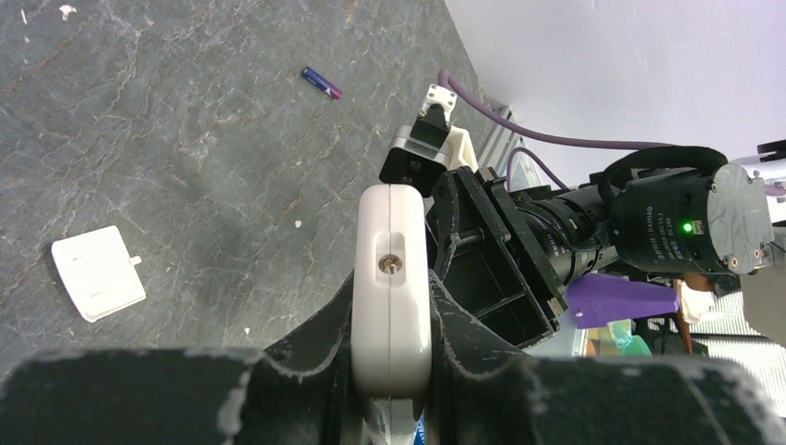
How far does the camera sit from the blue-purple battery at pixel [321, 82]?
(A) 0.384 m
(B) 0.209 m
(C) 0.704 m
A
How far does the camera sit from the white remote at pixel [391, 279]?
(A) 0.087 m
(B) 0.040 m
A
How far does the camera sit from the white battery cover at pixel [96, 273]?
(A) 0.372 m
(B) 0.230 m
B
